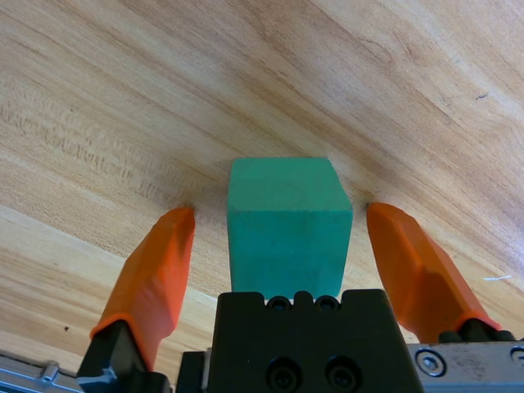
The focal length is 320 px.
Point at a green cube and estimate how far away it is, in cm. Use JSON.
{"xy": [286, 223], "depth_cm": 9.9}
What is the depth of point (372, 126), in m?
0.129
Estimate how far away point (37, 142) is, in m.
0.129
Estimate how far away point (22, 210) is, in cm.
14.5
